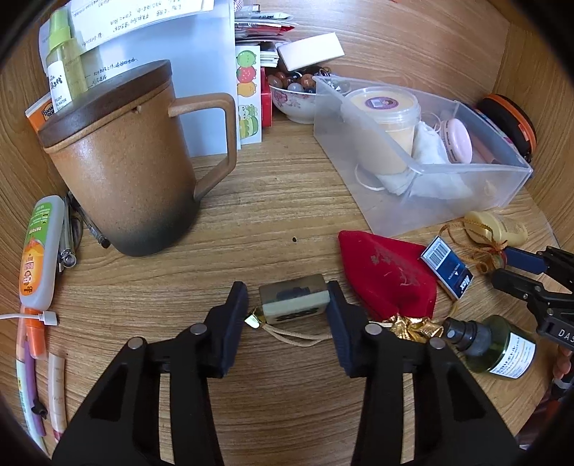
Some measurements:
<question>What is the distance between the camera and the small grey-green stone seal located at (294, 299)?
1: 2 centimeters
2: 10 centimeters
3: 4 centimeters
4: 6 centimeters</question>
<answer>2: 10 centimeters</answer>
<question>What is the distance between the camera and the blue staple box located at (447, 267)?
1: 23 centimeters
2: 42 centimeters
3: 13 centimeters</question>
<answer>3: 13 centimeters</answer>
<question>What is the distance between the camera and the spot at (200, 275)?
1: 4 centimeters
2: 8 centimeters
3: 13 centimeters
4: 23 centimeters</question>
<answer>3: 13 centimeters</answer>
